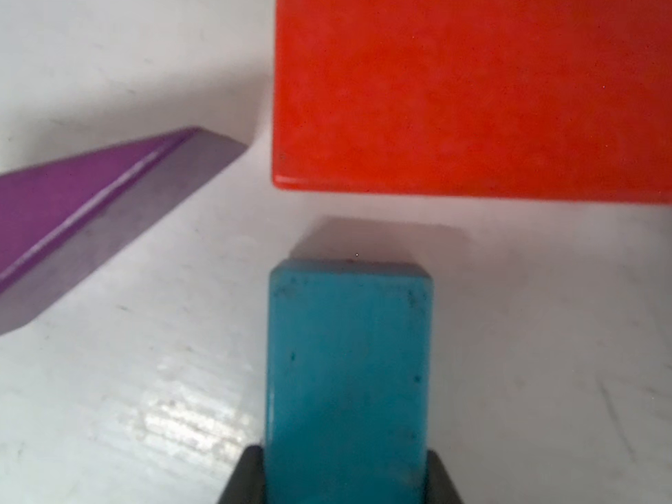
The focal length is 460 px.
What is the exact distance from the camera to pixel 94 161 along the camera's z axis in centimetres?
7.3

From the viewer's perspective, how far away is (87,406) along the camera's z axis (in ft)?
0.346

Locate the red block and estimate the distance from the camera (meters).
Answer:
[480, 87], 0.066 meters

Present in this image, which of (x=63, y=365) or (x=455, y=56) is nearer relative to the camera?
(x=455, y=56)

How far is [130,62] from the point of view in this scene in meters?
0.095

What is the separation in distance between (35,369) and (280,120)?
0.267ft

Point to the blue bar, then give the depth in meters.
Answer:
[349,359], 0.083 meters

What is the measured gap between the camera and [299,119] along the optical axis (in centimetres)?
6.8

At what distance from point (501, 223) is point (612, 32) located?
0.040 m

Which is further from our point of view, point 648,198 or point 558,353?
point 558,353

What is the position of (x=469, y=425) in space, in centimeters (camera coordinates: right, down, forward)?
(2.8, 3.4, 10.1)

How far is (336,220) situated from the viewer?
3.86 inches

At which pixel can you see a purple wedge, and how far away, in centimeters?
(14,246), 7.5 centimeters

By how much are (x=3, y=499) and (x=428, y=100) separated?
0.122 m

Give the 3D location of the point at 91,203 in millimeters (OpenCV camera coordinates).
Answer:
(-39, -7, 73)

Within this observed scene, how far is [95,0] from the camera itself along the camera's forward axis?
0.094 meters

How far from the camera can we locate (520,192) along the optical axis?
0.067 meters

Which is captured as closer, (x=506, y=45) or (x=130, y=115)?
(x=506, y=45)

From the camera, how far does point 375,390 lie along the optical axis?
0.274 feet

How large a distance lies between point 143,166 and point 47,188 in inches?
0.64
